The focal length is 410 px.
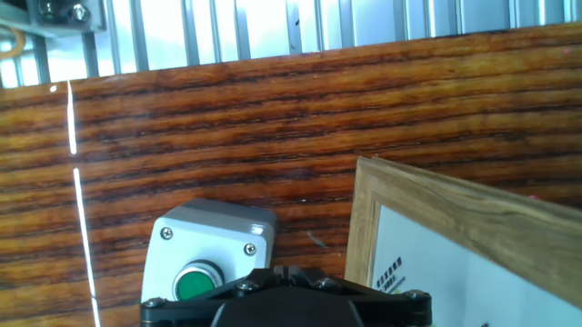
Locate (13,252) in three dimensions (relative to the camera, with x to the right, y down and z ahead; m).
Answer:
(-0.227, 0.075, 0.333)

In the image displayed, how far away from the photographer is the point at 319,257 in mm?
322

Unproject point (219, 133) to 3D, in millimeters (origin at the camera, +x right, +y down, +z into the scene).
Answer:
(-57, -21, 317)

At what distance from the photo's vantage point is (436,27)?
0.994 feet

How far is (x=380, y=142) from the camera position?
0.311m

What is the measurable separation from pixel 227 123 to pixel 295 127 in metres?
0.052

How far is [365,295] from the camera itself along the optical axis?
0.134 m

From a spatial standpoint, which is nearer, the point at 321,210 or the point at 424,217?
the point at 424,217

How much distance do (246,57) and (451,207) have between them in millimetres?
191

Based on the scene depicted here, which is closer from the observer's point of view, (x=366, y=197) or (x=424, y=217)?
(x=424, y=217)

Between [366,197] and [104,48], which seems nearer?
[366,197]

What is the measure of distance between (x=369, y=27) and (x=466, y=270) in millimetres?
192

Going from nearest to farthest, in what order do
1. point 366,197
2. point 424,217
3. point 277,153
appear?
point 424,217, point 366,197, point 277,153

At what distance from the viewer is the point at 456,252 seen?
0.628ft

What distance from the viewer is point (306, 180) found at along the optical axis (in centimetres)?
31.7

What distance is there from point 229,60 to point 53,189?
6.83 inches

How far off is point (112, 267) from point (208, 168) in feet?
0.369

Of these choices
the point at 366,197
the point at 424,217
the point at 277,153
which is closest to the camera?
the point at 424,217

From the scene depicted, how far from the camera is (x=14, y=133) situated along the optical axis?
0.324 meters

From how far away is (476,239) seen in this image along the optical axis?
0.573 feet

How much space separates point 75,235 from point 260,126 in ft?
0.566

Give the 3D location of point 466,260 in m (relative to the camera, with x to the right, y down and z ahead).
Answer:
(0.077, 0.045, 0.184)

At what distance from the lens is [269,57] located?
31.0cm
